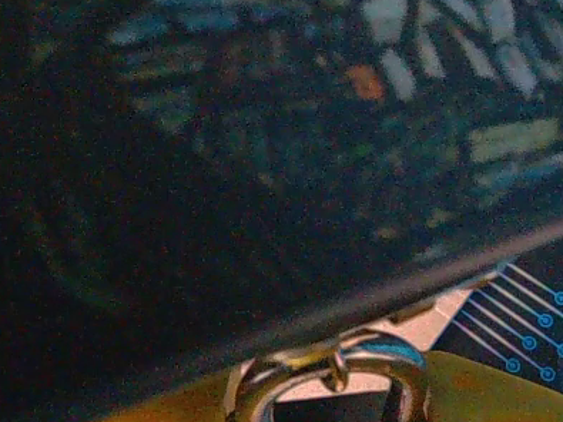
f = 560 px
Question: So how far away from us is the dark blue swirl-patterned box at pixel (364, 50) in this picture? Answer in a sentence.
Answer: The depth is 5.7 cm.

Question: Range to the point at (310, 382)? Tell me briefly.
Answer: 8.3 cm or so.

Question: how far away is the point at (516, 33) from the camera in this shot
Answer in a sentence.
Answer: The point at (516, 33) sits about 6.0 cm away.

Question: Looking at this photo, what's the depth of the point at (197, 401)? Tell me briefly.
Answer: Close to 7.5 cm.

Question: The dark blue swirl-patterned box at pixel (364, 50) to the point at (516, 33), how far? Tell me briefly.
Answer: ~1.8 cm

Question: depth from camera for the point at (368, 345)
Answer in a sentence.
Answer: It's about 7.7 cm away.

